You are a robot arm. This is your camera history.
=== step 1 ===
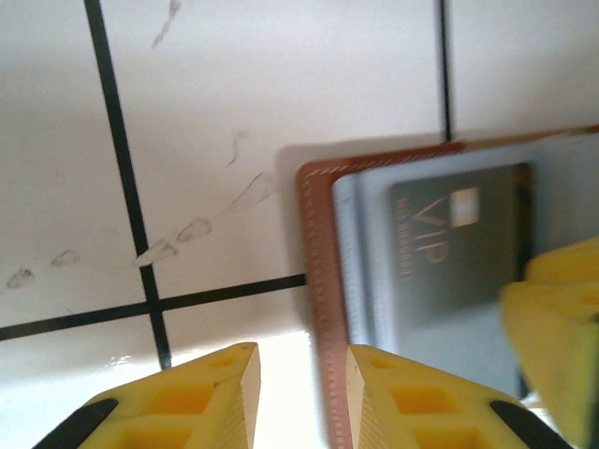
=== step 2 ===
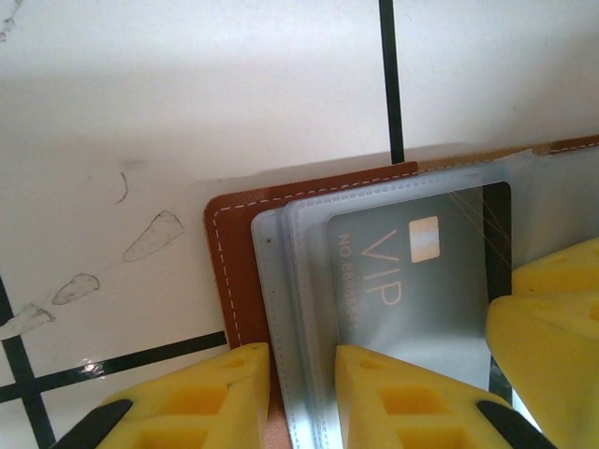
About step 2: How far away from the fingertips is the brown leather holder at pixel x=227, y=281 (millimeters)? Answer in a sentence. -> The brown leather holder at pixel x=227, y=281 is 29 millimetres away.
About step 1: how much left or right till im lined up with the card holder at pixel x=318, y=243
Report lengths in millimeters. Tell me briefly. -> Close to 5 millimetres to the right.
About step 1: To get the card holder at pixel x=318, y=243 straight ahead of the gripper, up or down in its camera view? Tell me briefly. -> Up in the wrist-cam view.
